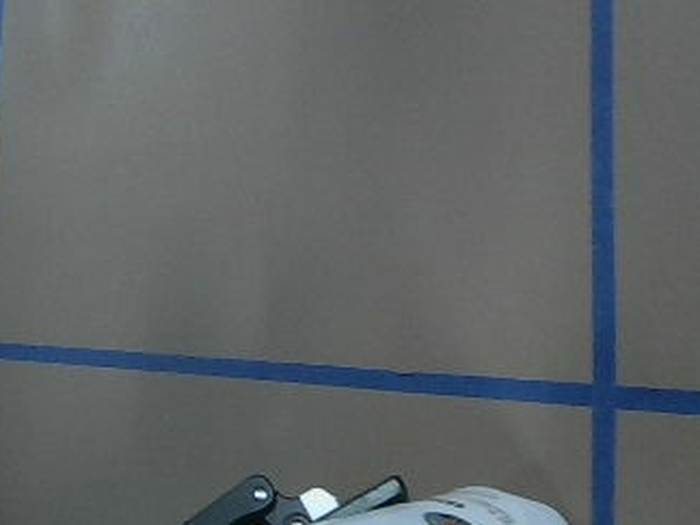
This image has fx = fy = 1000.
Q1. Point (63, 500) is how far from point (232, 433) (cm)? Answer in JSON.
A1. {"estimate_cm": 12.5}

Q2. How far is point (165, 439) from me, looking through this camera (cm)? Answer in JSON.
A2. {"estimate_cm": 54.6}

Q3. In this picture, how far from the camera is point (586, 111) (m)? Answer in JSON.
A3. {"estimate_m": 0.456}

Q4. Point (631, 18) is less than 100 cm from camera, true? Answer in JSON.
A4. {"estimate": true}

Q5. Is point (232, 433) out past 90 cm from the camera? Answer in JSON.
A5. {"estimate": false}

